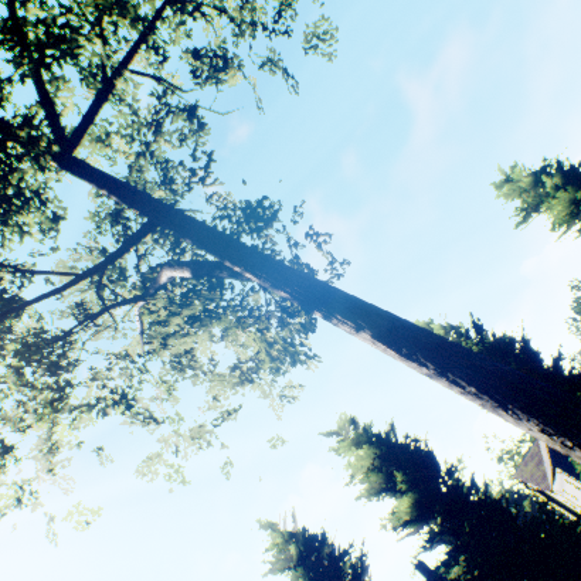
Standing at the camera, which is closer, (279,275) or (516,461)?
(279,275)

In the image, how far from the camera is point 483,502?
15086 mm

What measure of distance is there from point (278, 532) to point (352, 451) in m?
4.64

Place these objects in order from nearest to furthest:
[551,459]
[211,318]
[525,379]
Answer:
[525,379] < [211,318] < [551,459]

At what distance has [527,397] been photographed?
4.96 metres

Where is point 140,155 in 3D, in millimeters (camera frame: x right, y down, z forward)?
(-4151, -3729, 13177)

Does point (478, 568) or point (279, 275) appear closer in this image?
point (279, 275)

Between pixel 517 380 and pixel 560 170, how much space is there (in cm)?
2094

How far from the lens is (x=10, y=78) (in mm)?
7511

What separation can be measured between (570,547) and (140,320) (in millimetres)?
15802

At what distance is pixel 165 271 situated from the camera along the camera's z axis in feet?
36.6

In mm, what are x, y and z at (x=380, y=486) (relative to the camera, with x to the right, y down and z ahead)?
(3533, 7698, 17075)

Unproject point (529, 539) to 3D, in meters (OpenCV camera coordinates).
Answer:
(8.14, 8.49, 14.56)

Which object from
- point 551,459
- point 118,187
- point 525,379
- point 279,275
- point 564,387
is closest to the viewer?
point 525,379

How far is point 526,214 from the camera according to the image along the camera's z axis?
918 inches

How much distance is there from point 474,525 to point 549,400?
12276 millimetres

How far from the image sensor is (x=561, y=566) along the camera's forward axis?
13306mm

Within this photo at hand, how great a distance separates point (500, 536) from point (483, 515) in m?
1.31

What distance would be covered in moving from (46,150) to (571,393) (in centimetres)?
1936

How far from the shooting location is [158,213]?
8600 mm

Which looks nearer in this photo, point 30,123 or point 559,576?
point 30,123

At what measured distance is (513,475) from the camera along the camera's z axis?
161ft

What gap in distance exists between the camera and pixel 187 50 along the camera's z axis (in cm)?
1299
